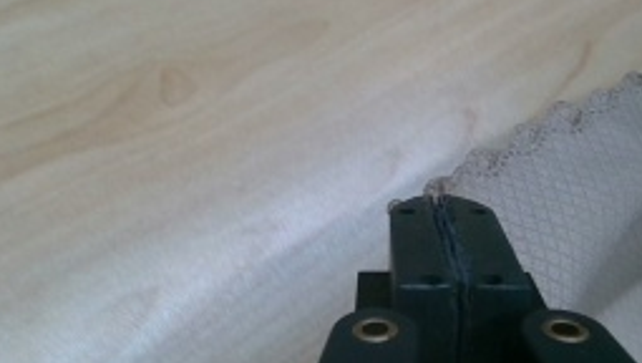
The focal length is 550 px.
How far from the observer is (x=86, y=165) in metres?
0.168

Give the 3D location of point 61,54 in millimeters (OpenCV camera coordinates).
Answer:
(-82, -40, 187)

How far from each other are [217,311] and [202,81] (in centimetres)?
7.7

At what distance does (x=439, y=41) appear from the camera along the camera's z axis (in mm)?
203

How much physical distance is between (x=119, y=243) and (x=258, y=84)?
0.067m

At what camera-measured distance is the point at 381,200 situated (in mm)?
169

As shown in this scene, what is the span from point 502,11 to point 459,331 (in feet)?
0.557

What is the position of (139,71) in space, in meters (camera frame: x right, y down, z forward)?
(-0.058, -0.035, 0.186)

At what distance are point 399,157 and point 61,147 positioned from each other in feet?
0.332

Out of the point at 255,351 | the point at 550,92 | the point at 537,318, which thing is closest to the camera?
the point at 537,318

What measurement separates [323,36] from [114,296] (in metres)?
0.111

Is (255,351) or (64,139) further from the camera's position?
(64,139)

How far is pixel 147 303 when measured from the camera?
149 millimetres

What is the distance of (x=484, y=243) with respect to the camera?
0.290 feet

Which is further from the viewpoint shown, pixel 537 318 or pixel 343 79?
pixel 343 79

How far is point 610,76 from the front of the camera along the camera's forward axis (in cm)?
20.1

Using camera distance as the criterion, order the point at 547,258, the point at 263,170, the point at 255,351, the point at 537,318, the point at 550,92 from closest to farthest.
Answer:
1. the point at 537,318
2. the point at 547,258
3. the point at 255,351
4. the point at 263,170
5. the point at 550,92

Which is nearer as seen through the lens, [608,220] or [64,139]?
[608,220]

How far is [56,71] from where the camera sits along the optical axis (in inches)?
7.23

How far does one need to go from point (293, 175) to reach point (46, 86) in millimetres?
81

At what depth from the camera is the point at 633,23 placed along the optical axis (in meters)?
0.217

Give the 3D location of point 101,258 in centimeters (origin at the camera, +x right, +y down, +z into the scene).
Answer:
(-5.9, 2.1, 15.4)

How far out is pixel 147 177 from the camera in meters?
0.167
